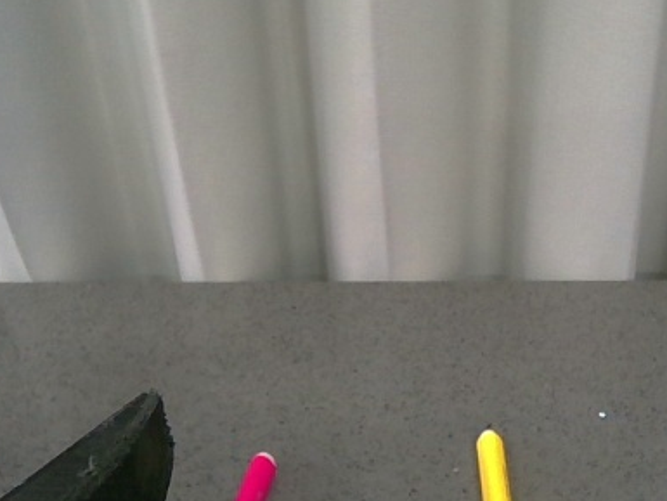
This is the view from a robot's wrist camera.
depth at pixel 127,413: 90 millimeters
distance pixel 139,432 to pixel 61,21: 526 millimeters
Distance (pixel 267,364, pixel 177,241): 193 millimeters
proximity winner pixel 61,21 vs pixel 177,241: Pixel 61,21
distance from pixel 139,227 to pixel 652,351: 542 millimeters
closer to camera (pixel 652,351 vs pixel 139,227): Pixel 652,351
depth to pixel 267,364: 459 millimeters
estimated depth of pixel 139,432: 86 millimeters
